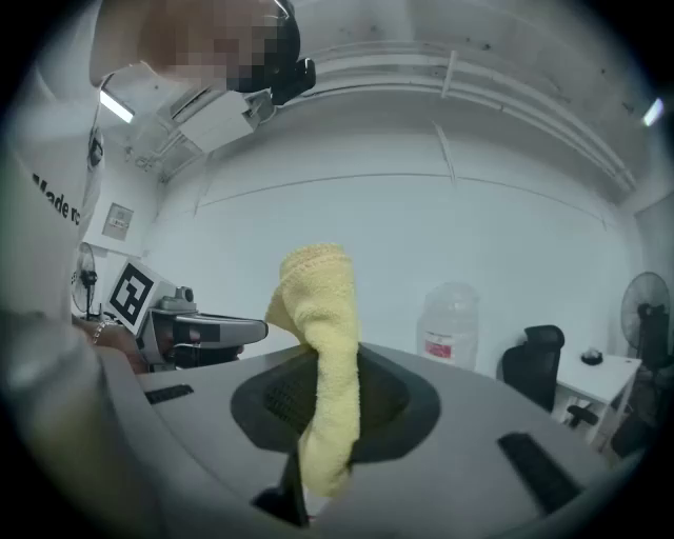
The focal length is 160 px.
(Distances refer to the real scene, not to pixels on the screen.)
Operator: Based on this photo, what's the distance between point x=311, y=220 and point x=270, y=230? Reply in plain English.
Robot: That's roughly 33.6 centimeters.
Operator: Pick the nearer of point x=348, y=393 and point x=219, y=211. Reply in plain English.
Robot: That's point x=348, y=393.
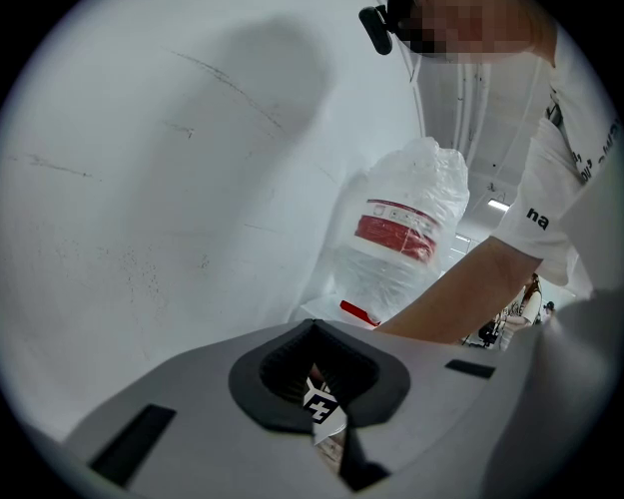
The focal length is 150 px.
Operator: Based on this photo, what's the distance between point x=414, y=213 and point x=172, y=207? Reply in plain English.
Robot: That's roughly 38.6 centimeters.
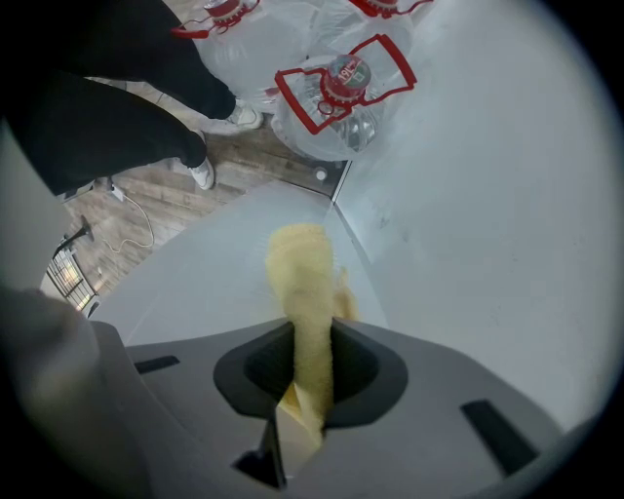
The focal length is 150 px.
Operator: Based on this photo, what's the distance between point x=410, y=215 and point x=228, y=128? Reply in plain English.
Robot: That's roughly 80.2 centimeters.
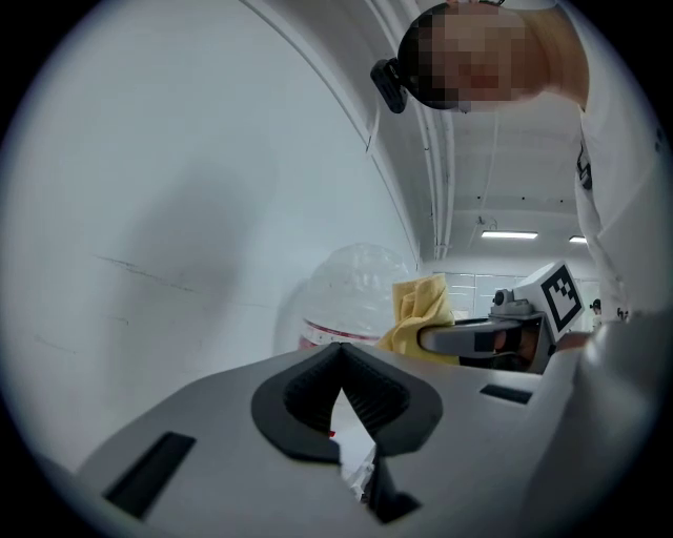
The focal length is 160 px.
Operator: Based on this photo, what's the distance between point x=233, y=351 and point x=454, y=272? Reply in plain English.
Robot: That's roughly 403.9 centimeters.
